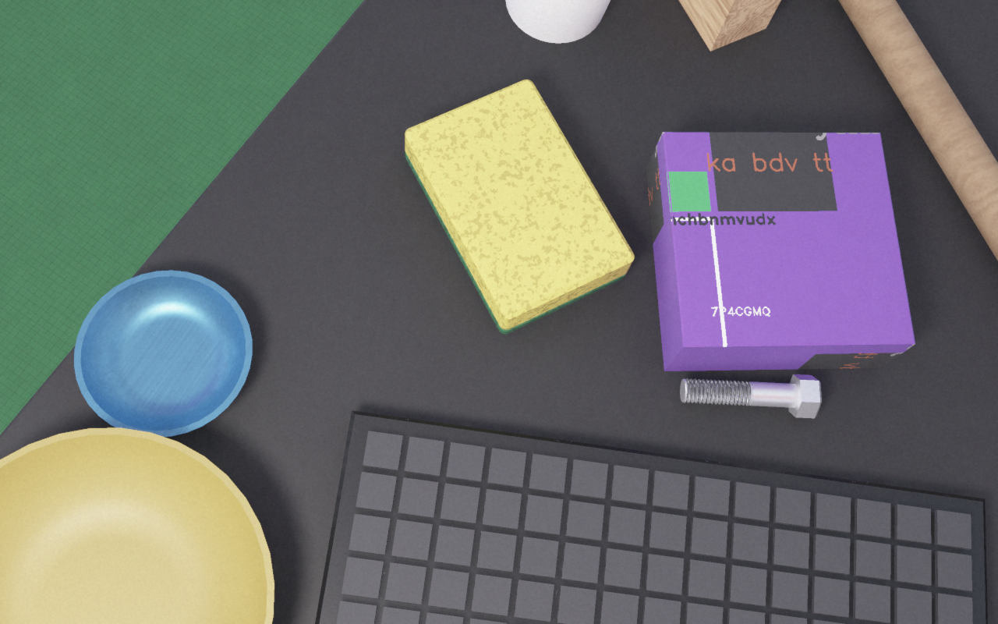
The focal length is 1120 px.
Is the bowl at (x=163, y=352) less than 40 cm from the camera?

Nope.

Is the sponge at (x=517, y=205) less than 100 cm from the camera?

Yep.

Is the spot at pixel (x=411, y=611) less than 80 cm from the camera?

Yep.

Is the box at (x=776, y=252) less than 100 cm from the camera?

Yep.

Is the spot at pixel (x=679, y=232) less than 70 cm from the camera?

Yep.

